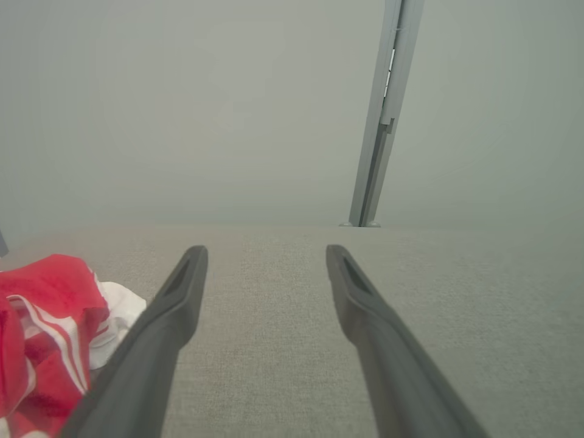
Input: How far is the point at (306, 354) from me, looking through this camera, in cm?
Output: 23.8 centimeters
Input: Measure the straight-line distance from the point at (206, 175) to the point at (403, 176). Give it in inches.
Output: 18.8 inches
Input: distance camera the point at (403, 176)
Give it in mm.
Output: 758 millimeters
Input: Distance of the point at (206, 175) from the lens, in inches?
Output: 27.7 inches
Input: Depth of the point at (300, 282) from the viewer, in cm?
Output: 32.3 centimeters
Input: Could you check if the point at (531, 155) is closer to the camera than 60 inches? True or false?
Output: True
